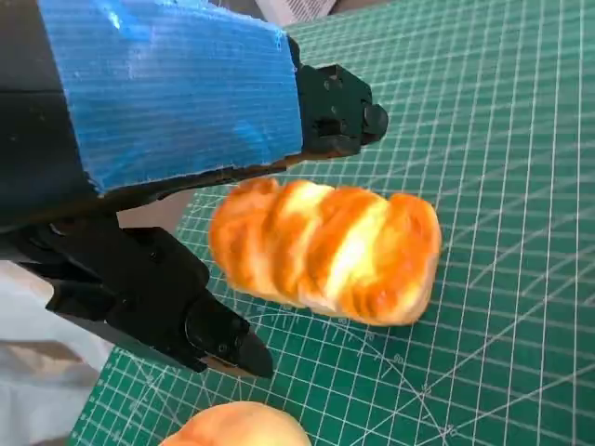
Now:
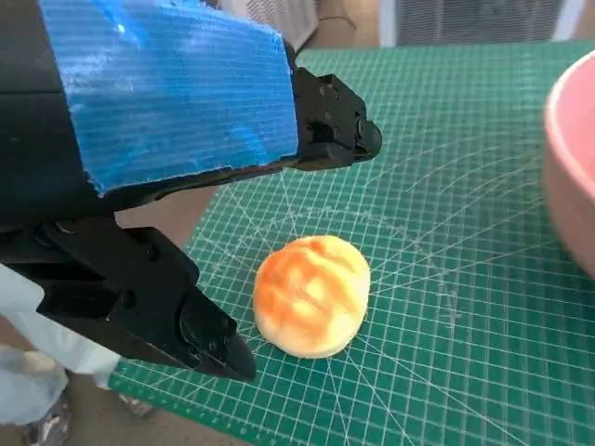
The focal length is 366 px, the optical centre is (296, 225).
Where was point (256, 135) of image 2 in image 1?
moved
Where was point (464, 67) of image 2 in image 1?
[518, 16]
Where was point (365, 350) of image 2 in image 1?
out of view
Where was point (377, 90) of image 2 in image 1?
[376, 81]
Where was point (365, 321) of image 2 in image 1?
out of view
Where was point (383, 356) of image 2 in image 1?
out of view
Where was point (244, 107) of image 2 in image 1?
moved
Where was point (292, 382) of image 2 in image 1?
out of view
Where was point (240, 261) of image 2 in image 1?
[163, 401]
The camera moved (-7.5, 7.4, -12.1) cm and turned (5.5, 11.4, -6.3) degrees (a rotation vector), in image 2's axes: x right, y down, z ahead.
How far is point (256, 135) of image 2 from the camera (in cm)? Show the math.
In image 1: it moved, so can't triangulate
Depth by eye ≈ 7.5 cm
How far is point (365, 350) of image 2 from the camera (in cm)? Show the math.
In image 1: out of view, so can't triangulate
Depth by eye ≈ 22.6 cm
